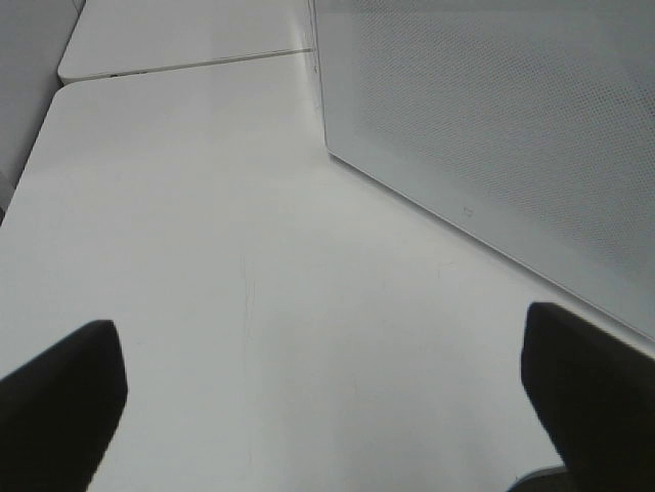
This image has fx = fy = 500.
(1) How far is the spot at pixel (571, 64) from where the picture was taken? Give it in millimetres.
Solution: Roughly 296 millimetres from the viewpoint.
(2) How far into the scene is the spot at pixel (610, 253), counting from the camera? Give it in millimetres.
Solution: It's 360 millimetres away.
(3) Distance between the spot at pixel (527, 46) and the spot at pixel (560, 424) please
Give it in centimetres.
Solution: That's roughly 26.2 centimetres.
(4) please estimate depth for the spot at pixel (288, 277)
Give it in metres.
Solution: I'd estimate 0.453 metres.
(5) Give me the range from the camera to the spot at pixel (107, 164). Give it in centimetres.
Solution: 58.4 centimetres, roughly.
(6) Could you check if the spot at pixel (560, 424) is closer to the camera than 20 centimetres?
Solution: Yes
